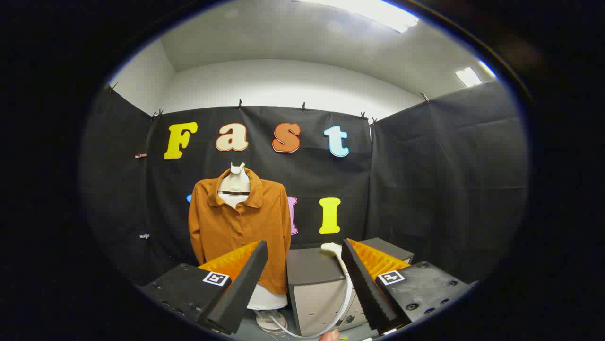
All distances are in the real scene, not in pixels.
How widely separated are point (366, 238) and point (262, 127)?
1.22 metres

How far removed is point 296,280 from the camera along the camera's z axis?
1.309 feet

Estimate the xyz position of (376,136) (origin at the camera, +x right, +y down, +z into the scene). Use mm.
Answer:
(600, -395, 1192)

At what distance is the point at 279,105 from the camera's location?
3.645ft

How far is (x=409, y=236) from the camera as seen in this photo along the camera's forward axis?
0.75 meters

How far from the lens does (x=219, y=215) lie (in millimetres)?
511

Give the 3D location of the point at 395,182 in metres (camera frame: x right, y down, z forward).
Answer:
(0.624, 0.042, 0.954)

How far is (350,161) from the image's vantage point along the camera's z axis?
44.60 inches

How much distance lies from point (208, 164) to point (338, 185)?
3.009ft

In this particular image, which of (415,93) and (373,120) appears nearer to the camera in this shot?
(373,120)

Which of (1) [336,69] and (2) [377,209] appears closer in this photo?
(2) [377,209]

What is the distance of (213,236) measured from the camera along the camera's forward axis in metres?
0.48

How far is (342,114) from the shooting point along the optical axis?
1.22 metres

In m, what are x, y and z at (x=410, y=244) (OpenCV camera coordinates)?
(0.662, 0.493, 0.728)

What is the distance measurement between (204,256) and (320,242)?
77.1 cm

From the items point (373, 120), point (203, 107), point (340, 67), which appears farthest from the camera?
point (340, 67)

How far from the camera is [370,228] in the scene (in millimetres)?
1042

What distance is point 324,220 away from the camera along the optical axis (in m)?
1.03

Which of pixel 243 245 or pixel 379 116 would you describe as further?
pixel 379 116

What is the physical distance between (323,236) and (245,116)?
3.761ft

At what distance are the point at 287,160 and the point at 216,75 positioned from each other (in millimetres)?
1304

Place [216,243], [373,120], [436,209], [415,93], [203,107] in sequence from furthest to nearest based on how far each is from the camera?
[415,93] > [373,120] > [203,107] > [436,209] > [216,243]

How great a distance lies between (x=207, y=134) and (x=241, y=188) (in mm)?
691
